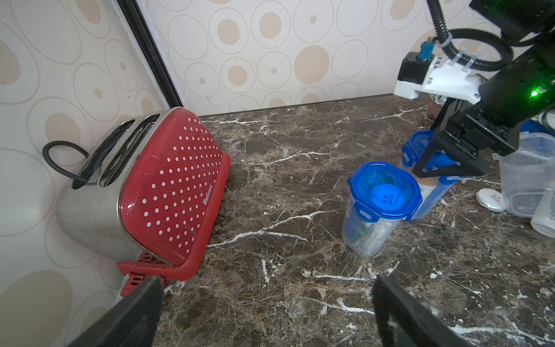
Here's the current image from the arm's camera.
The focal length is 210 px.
- Distance to the round white packet seen at (491, 199) exceeds distance to the surface at (498, 291) by how much? [centimeters]
- 8.0 cm
- The round white packet seen at (491, 199) to the surface at (191, 126), how far? [centimeters]
- 57.8 cm
- How far away from the viewer does the surface at (61, 206) sit? [centimeters]
- 29.9 cm
- How far does the camera sit from the surface at (199, 157)? [centimeters]
- 40.3 cm
- Do you think the surface at (202, 339) or the surface at (191, 126) is closer to the camera?
- the surface at (202, 339)
- Is the surface at (80, 81) nearer to the point the photo was taken from than the surface at (323, 34)?
- yes
